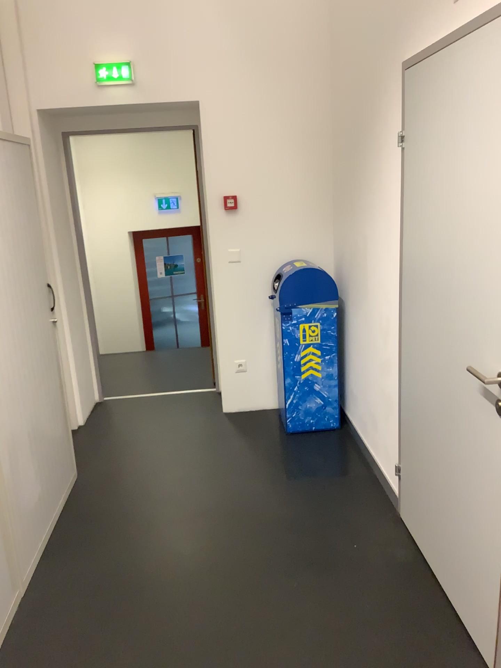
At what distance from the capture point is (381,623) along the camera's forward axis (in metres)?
2.06

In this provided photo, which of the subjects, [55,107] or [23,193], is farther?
[55,107]

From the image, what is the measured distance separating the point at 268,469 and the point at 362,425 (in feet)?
1.99

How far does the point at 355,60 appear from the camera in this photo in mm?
2920

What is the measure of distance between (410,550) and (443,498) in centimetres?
47

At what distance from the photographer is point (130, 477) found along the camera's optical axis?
10.5 ft

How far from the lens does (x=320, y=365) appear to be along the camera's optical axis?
349 cm

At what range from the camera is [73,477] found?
3174mm

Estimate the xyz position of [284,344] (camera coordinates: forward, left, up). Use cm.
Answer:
(350, -22, -11)

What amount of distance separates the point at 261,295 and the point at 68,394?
142cm

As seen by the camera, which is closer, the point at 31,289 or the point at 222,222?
the point at 31,289

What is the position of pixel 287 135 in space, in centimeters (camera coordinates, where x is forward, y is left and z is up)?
(360, -24, 123)

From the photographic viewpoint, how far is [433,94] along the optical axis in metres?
1.90

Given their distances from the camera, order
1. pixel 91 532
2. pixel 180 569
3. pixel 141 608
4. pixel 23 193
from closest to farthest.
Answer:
pixel 141 608 < pixel 180 569 < pixel 91 532 < pixel 23 193

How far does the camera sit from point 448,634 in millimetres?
2002

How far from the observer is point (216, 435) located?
3.69 meters

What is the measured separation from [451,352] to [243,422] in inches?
84.3

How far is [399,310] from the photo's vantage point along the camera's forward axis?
2.45 metres

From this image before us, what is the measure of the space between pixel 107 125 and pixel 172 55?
27.7 inches

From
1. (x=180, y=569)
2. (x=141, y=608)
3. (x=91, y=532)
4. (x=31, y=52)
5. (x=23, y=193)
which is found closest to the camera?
(x=141, y=608)

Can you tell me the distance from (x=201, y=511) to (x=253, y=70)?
104 inches

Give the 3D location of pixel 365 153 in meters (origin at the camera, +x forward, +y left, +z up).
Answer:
(2.86, -0.59, 0.88)

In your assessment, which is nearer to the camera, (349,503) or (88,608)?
(88,608)
